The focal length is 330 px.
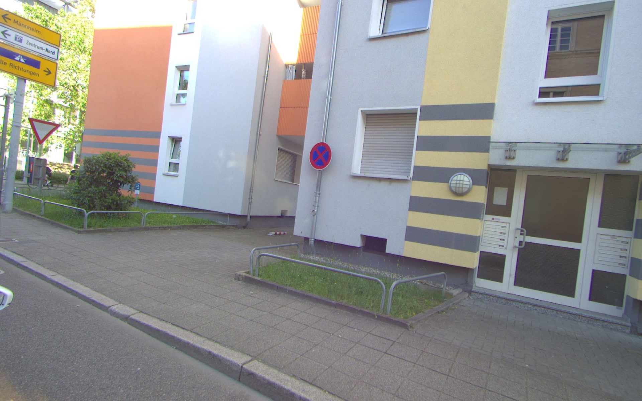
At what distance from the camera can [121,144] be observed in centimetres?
1475

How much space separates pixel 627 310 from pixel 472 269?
2.19m

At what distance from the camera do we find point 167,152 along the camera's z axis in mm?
13610

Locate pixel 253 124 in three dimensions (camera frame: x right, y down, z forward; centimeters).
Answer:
(-248, -293, 1186)

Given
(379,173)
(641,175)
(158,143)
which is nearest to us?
(641,175)

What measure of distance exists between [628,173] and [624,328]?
220 centimetres

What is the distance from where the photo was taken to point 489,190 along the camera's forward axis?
237 inches

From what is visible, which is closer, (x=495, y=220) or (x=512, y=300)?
(x=512, y=300)

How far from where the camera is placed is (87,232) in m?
7.97

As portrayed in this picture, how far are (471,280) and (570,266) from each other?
1.52 metres

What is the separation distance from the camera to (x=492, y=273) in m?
5.98

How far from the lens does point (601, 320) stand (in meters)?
4.89

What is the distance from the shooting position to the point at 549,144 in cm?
527

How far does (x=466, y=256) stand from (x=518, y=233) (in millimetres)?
982

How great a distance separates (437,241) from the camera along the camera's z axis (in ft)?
19.7

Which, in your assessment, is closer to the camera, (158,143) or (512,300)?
(512,300)

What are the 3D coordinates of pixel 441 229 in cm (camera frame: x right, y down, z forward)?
(216, 35, 601)

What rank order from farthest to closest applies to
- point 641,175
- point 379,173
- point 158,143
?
1. point 158,143
2. point 379,173
3. point 641,175

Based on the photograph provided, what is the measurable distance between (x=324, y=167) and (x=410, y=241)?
232 centimetres

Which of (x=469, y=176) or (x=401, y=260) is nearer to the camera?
(x=469, y=176)

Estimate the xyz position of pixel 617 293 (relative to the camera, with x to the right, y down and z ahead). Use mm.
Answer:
(4571, 1250, 5109)

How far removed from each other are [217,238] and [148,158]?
7063 millimetres

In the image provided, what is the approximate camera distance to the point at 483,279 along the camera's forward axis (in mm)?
6006
